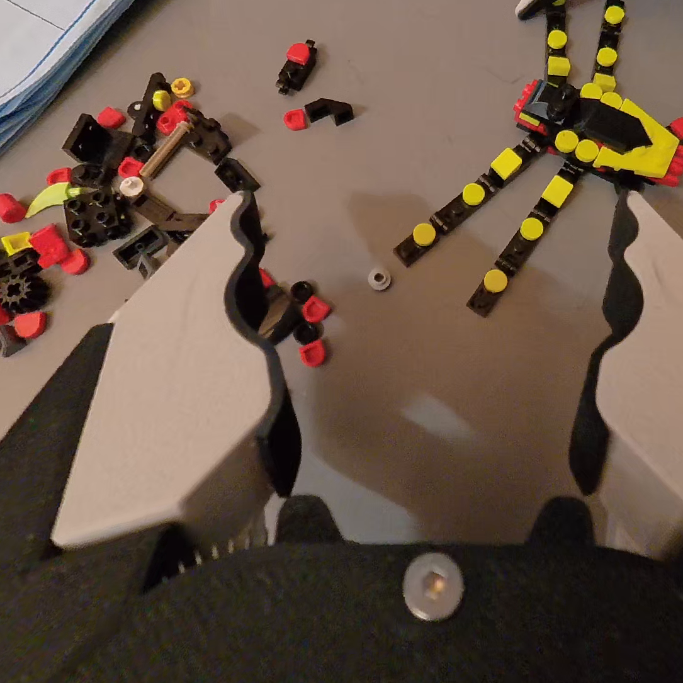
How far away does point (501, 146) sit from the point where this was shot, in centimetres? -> Approximately 18.2 centimetres.
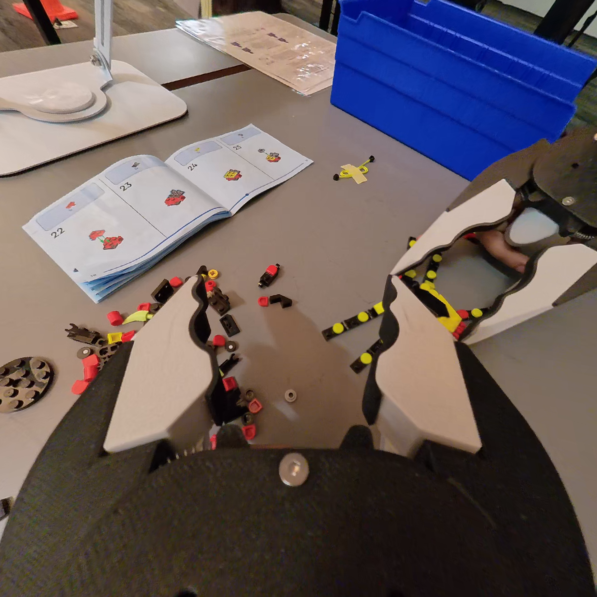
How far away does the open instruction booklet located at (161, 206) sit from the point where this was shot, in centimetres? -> Approximately 21.6 centimetres.
